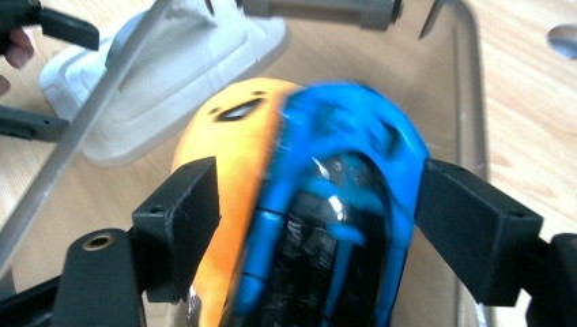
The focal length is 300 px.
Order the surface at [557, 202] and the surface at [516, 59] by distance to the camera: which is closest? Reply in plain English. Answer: The surface at [557, 202] is closer.
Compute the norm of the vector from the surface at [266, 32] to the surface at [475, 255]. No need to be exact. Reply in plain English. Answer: Approximately 30cm.
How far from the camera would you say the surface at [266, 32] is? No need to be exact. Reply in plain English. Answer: It's roughly 32cm from the lens.
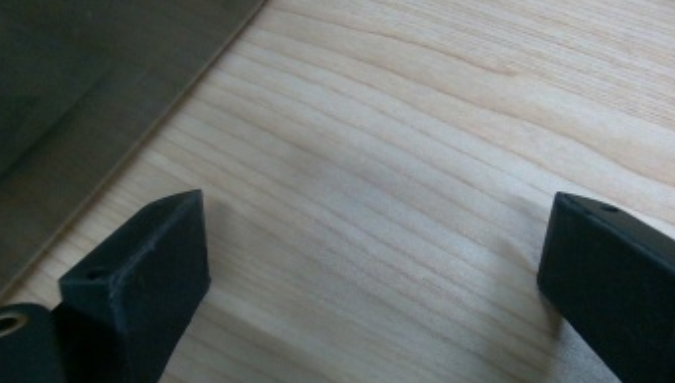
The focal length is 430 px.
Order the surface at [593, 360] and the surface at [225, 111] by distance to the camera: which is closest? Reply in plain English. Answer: The surface at [593, 360] is closer.
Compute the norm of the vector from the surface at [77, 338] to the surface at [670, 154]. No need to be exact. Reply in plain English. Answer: Approximately 15cm.
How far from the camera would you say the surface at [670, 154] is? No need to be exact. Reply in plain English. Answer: It's roughly 12cm from the lens.
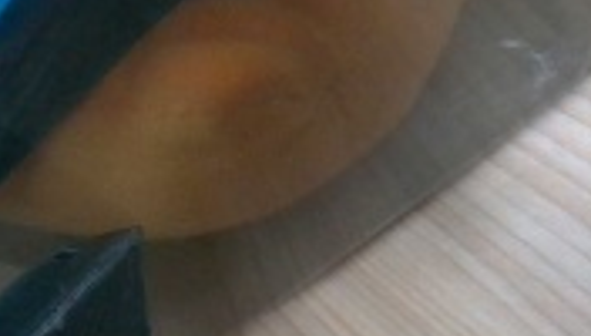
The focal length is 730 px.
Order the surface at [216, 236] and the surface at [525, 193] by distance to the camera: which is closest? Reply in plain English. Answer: The surface at [216, 236] is closer.
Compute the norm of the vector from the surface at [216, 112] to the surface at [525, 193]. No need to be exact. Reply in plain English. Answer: Approximately 8cm.
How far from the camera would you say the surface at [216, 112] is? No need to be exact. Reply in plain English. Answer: It's roughly 10cm from the lens.
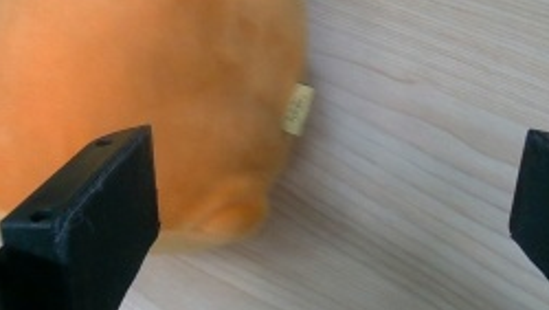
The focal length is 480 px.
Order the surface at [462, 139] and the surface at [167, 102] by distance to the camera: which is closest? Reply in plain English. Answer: The surface at [167, 102] is closer.
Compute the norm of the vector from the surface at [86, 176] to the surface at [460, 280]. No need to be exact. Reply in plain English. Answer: Approximately 15cm.
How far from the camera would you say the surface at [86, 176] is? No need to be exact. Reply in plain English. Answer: It's roughly 8cm from the lens.
